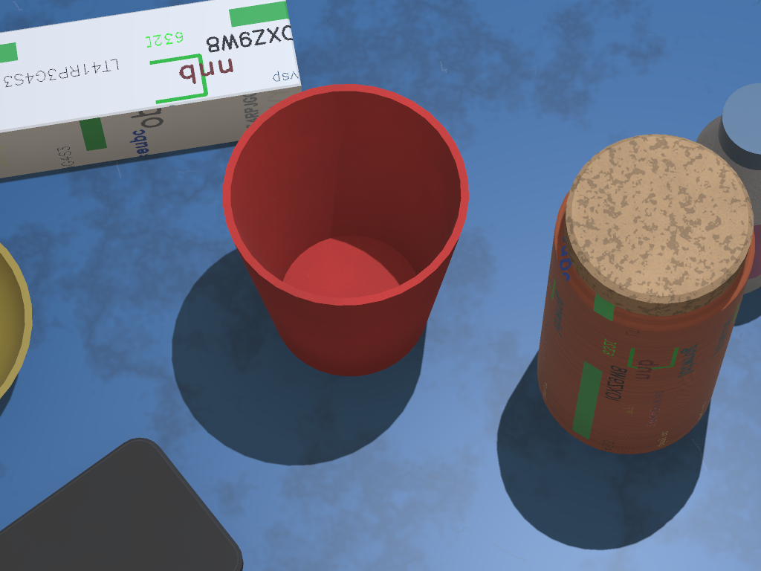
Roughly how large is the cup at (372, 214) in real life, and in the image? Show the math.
True span ≈ 9.0 cm
Edge pixels: (250, 276), (465, 168)
Span in pixels = √((465 − 250)² + (276 − 168)²) = 241 px
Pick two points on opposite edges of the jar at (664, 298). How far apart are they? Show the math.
True span ≈ 6.9 cm
Edge pixels: (548, 274), (736, 314)
Span in pixels = √((736 − 548)² + (314 − 274)²) = 192 px
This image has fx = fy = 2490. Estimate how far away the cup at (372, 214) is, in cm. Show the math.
Distance = focal length × true span / span in pixels = 2490 × 9.0 / 241 = 93.0 cm
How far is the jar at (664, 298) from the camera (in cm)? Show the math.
Distance = focal length × true span / span in pixels = 2490 × 6.9 / 192 = 89.5 cm
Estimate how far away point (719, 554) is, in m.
0.976
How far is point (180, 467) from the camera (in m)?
0.992
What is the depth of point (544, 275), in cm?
102.5
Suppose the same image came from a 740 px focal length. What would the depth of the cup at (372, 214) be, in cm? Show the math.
Distance = focal length × true span / span in pixels = 740 × 9.0 / 241 = 27.6 cm
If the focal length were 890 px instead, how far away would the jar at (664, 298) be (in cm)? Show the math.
Distance = focal length × true span / span in pixels = 890 × 6.9 / 192 = 32.0 cm
